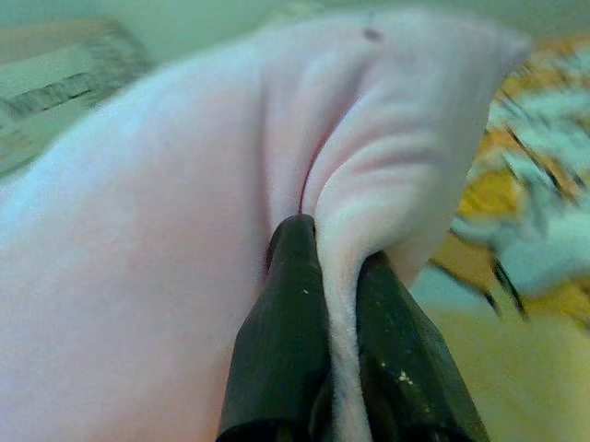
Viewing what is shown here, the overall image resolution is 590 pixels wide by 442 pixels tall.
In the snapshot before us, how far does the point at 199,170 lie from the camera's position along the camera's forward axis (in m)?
0.113

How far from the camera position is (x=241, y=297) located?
0.090m

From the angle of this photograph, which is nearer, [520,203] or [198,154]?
[198,154]

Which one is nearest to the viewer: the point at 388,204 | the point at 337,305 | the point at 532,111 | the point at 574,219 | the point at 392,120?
the point at 337,305

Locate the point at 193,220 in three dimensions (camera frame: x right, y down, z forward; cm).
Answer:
(-2.8, 0.1, 10.4)

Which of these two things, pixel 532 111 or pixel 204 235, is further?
pixel 532 111

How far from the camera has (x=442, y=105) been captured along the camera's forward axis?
0.396 ft

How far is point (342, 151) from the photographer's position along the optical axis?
0.107m

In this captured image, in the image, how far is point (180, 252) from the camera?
98 millimetres

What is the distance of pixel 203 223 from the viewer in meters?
0.104

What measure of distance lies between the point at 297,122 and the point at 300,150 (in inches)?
0.41

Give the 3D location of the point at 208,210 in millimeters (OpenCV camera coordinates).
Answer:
(-24, -2, 106)

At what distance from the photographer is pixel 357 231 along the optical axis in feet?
0.256

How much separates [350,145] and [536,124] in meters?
0.637

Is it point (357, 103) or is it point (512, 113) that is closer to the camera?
point (357, 103)

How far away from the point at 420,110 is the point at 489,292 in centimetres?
28.9

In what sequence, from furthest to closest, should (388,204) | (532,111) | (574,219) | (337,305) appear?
(532,111) → (574,219) → (388,204) → (337,305)

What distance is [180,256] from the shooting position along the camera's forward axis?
9.7 centimetres

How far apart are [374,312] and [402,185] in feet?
0.139

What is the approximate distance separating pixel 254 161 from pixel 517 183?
466 millimetres

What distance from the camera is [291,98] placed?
0.123m

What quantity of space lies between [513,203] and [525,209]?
0.015m

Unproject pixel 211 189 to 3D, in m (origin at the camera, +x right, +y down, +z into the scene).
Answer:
(-0.024, -0.008, 0.110)
